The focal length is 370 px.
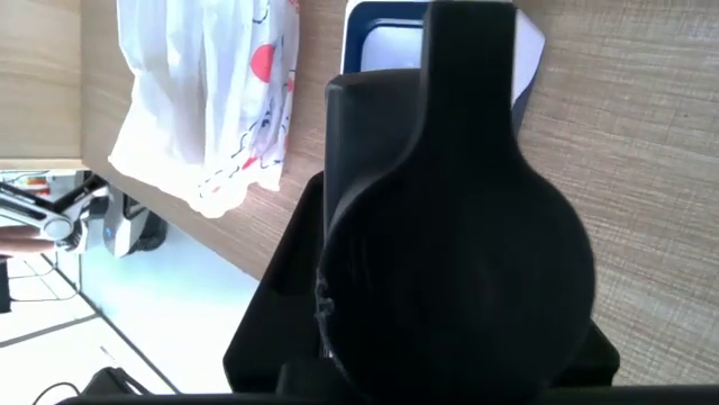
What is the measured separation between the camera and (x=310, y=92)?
0.310m

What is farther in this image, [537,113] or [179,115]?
[179,115]

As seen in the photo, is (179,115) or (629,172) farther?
(179,115)

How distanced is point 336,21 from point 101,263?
267.8 cm

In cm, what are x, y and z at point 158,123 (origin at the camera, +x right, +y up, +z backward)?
(-20.1, 7.7, -36.6)

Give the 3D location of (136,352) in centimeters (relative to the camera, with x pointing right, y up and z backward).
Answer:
(-129.6, -87.8, -211.8)

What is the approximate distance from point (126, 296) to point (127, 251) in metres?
0.545

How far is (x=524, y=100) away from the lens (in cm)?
21.1

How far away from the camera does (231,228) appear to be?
1.257ft

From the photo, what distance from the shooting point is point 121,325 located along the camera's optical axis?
2.201 m

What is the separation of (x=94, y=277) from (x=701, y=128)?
298.4 cm

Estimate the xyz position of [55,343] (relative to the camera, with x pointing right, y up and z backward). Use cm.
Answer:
(-169.7, -79.5, -203.6)

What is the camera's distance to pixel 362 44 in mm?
200

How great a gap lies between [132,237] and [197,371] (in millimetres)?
709

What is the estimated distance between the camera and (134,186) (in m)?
0.503

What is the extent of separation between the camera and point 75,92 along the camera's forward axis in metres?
0.573

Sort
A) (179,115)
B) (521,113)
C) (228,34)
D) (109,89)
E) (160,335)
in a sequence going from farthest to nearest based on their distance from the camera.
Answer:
(160,335) > (109,89) > (179,115) > (228,34) > (521,113)

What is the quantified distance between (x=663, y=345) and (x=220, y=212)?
33.4cm

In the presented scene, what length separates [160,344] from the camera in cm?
194.5

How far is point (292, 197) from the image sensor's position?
330 mm

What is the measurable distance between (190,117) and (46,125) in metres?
0.352

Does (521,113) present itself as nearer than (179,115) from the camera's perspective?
Yes

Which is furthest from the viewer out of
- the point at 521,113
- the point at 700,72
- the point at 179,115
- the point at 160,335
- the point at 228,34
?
the point at 160,335
